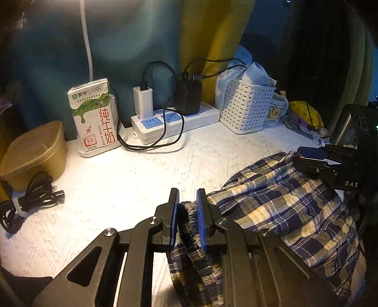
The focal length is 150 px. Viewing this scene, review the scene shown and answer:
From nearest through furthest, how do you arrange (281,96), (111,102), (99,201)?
(99,201)
(111,102)
(281,96)

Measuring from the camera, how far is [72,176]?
0.581 feet

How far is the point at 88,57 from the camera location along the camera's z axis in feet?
0.503

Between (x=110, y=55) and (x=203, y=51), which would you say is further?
(x=203, y=51)

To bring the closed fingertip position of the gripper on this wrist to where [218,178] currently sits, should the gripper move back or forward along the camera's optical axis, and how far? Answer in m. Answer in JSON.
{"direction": "forward", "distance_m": 0.080}

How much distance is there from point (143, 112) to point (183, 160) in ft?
0.391

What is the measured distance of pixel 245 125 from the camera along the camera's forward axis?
0.290 m

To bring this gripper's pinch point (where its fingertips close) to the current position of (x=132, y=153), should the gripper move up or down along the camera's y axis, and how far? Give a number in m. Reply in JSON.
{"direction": "up", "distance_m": 0.041}

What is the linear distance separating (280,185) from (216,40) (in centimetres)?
28.0

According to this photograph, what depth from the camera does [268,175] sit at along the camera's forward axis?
0.493 feet

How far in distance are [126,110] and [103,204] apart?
0.189 m

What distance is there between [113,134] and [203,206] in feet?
0.642

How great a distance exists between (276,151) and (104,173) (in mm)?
327

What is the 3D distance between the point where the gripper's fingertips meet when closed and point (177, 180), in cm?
7.2

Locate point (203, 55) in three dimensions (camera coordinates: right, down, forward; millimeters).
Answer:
(31, -205, 243)

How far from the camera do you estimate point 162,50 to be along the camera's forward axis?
19.1 cm

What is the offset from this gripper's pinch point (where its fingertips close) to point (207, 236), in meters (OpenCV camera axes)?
(0.011, 0.008, -0.060)

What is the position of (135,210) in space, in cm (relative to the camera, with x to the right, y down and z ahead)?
(-6.4, 6.5, 16.0)

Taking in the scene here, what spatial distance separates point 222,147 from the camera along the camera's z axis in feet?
0.867

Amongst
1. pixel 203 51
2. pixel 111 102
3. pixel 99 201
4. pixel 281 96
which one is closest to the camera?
pixel 99 201

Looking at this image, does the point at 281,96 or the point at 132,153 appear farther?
the point at 281,96

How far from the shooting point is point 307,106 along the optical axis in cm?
33.5

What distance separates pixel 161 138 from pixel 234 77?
185 millimetres

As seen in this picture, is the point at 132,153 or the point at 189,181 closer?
the point at 189,181

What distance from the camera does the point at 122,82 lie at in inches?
8.67

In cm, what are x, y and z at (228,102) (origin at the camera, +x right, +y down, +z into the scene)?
(8.7, -11.7, 29.1)

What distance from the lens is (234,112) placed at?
0.931 ft
